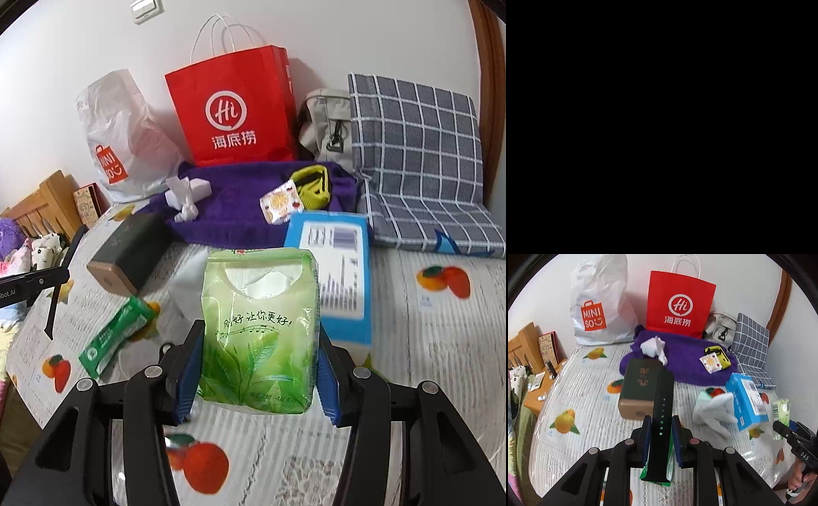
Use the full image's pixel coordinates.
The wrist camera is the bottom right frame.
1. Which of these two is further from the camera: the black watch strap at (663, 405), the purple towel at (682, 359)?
the purple towel
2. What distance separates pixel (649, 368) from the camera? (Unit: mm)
around 244 millimeters
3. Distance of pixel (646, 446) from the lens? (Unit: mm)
around 75 millimeters
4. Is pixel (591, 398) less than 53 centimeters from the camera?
yes
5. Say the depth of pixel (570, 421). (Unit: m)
around 0.203 meters
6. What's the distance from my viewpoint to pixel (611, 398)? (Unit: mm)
around 259 millimeters
